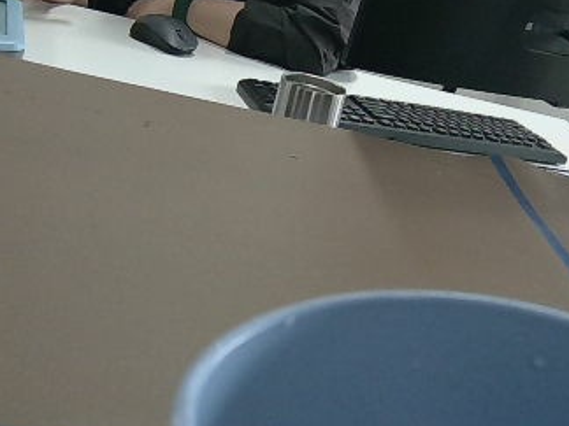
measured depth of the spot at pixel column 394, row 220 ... 50.3cm
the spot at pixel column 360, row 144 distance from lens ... 62.6cm
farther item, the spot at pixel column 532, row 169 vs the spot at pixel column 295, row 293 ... the spot at pixel column 532, row 169
